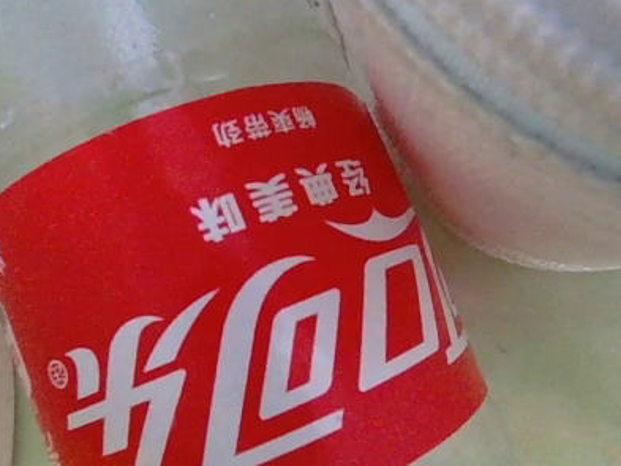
what is distance of the surface at (199, 179) to the camera
Measure in centimetres. Just the number. 6.8
Range to the red-labelled plastic bottle near (229, 357), in centimetres? Just the number. 6.4
What's the distance from my viewpoint to the surface at (522, 345), in centimetres? Just the number. 11.5
Let me know the depth of the surface at (299, 360). Measure in centimetres. Just the number. 6.6
